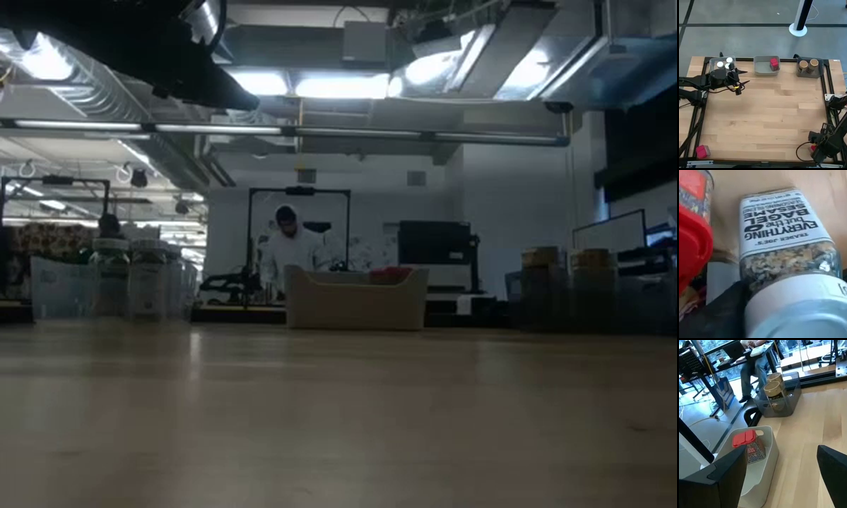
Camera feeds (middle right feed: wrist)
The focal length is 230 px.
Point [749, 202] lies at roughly 0.146 meters from the camera.
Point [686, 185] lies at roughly 0.106 meters from the camera.
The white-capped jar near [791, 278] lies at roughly 0.080 meters from the camera.
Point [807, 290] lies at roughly 0.075 meters from the camera.
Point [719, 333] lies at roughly 0.063 meters from the camera.
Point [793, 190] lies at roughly 0.150 meters from the camera.
